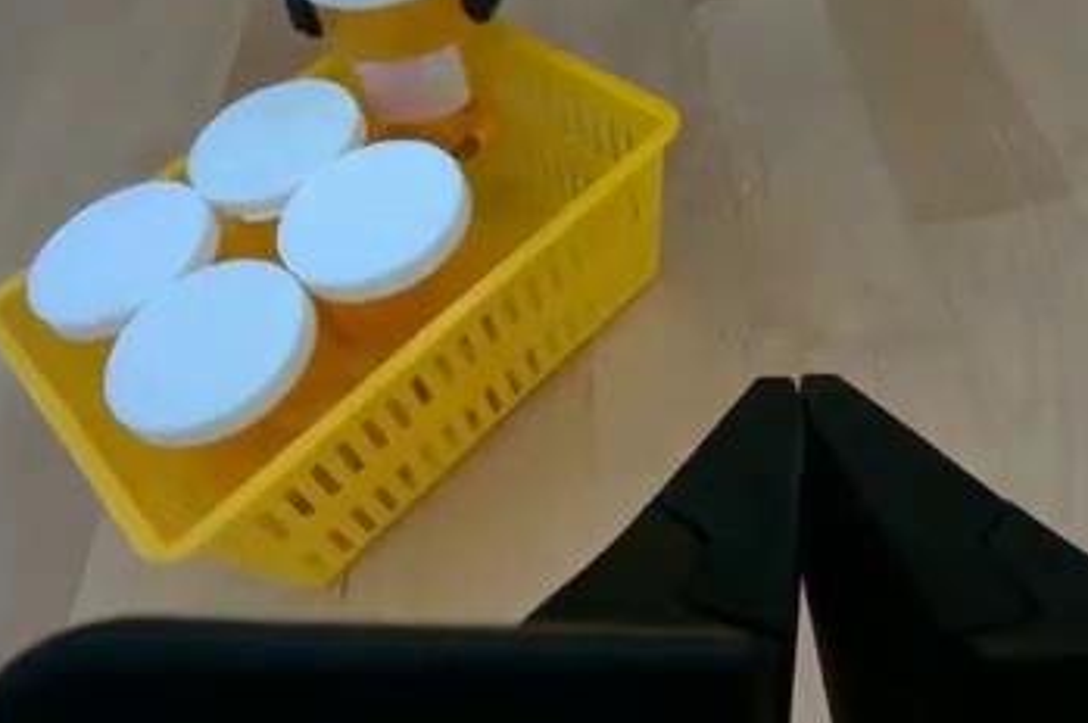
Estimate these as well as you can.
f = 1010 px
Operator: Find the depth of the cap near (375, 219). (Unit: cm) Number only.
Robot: 22.2
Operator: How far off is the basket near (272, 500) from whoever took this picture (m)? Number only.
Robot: 0.199
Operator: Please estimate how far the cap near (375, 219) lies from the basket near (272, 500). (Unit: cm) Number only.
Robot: 6.2
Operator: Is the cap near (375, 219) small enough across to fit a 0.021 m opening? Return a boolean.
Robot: false
